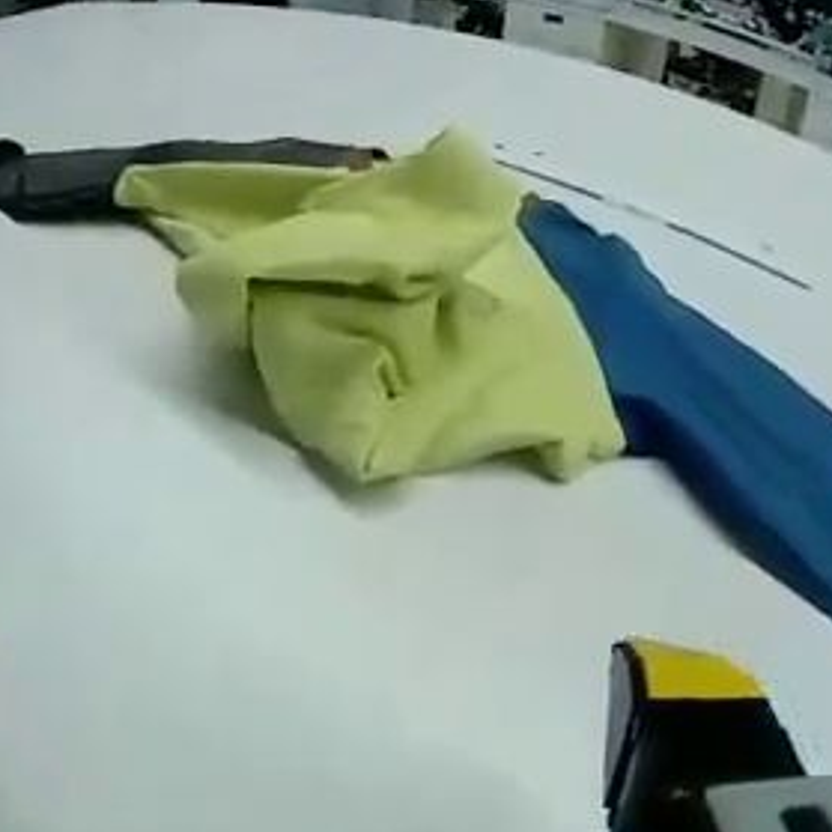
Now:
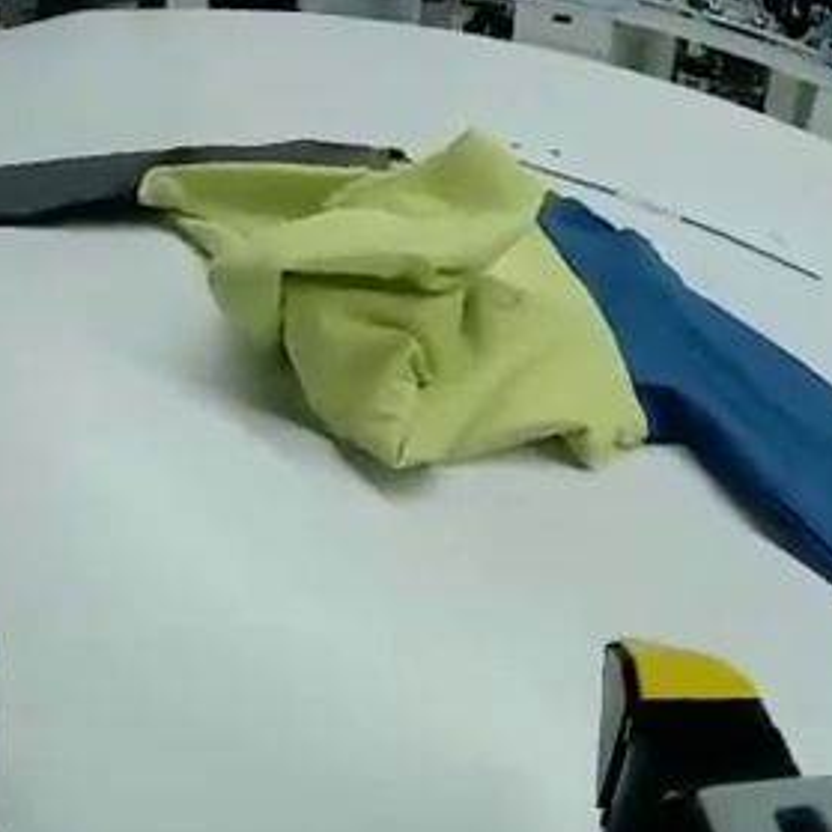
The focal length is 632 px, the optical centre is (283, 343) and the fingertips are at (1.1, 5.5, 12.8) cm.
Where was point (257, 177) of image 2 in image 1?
[233, 177]
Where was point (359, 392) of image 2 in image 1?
[327, 401]
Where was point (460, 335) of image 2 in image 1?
[434, 343]
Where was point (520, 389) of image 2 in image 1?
[494, 399]
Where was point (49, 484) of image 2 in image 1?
[18, 487]
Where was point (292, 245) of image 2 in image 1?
[261, 250]
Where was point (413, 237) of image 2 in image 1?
[385, 242]
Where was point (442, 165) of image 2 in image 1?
[418, 167]
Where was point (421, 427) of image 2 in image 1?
[391, 438]
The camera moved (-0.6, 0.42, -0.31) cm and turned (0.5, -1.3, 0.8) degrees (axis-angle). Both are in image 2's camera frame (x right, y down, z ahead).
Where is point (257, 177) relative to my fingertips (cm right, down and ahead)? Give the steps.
In image 1: (233, 177)
Lens distortion: too large to triangulate
Estimated depth ~ 33.5 cm
Right of the camera ~ -1.4 cm
Down from the camera ~ -9.1 cm
From the fingertips = (right, down, depth) - fingertips = (-1.4, -9.1, 33.5) - (1.1, 5.5, 12.8) = (-2.5, -14.6, 20.7) cm
Would the fingertips close on that exact spot? no
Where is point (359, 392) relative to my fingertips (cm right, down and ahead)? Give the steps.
In image 1: (327, 401)
Lens distortion: small
With the camera's turn undone = (327, 401) rotated by (-0.5, 1.3, -0.8) degrees = (342, 406)
Parallax in x = 342 - 359 = -17 px
Pixels from centre = 342 - 283 = 59 px
Depth = (focal length * move right - pixels from centre * move ahead) / parallax = (632 * (-0.6) - 59 * (-0.31)) / (-17) = (-379.2 - (-18.29)) / (-17) = -360.91 / (-17) = 21.2 cm
Right of the camera = (x - centre x) * depth / focal length = (359 - 283) * 21.2 / 632 = 2.5 cm
Down from the camera = (y - centre y) * depth / focal length = (392 - 343) * 21.2 / 632 = 1.6 cm
From the fingertips = (right, down, depth) - fingertips = (2.5, 1.6, 21.2) - (1.1, 5.5, 12.8) = (1.4, -3.9, 8.4) cm
Would the fingertips close on that exact spot? no
